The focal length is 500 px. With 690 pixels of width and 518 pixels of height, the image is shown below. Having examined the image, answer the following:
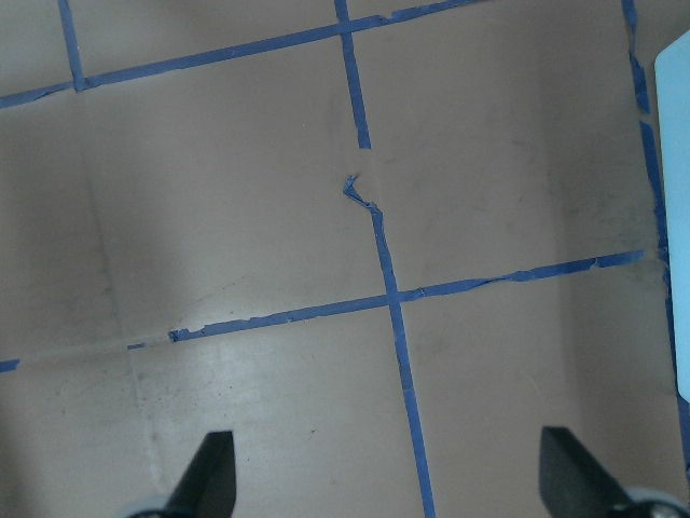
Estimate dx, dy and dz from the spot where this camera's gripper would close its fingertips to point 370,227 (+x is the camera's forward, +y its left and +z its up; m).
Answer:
(0.285, -0.006, 0.086)

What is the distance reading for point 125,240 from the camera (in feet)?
1.500

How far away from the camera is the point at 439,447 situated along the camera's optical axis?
0.460m

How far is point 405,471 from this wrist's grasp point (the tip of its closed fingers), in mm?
337

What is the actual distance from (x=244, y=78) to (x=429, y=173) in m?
0.183

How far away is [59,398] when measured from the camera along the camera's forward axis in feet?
1.558

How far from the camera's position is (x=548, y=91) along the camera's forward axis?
426 mm

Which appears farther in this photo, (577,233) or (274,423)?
(274,423)

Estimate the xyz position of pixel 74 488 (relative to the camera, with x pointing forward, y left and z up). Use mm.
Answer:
(483, 269, -226)

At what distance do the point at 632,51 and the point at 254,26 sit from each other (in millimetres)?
323

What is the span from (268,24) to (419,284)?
0.263m

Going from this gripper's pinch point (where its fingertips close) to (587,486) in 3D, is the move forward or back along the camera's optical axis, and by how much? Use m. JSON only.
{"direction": "back", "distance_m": 0.043}

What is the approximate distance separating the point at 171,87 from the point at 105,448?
1.130 feet

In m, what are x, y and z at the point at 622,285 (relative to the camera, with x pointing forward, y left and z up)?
(0.438, -0.239, -0.026)

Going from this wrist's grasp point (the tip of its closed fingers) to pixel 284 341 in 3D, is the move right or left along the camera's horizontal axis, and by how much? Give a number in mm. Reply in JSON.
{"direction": "left", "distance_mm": 73}

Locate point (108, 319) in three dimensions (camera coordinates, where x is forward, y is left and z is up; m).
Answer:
(0.465, 0.227, -0.060)

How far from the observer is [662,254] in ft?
1.421

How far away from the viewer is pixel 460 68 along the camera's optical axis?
428mm

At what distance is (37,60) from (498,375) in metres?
0.504

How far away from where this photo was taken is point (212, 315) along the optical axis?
45.9 centimetres

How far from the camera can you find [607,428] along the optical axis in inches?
17.72

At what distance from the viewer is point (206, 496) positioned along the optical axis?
0.117 m

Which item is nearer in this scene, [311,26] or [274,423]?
[311,26]

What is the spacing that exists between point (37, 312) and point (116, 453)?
15.4cm
